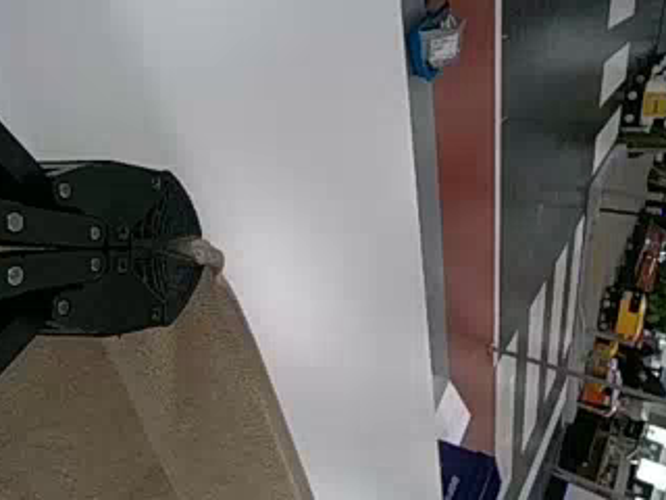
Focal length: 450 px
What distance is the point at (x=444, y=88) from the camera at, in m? 2.320
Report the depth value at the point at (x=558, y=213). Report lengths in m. 4.779
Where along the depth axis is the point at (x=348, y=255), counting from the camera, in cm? 49.4
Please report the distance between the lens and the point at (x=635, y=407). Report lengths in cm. 888.2
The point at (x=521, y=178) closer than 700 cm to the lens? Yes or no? Yes
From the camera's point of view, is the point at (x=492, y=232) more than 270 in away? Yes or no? No
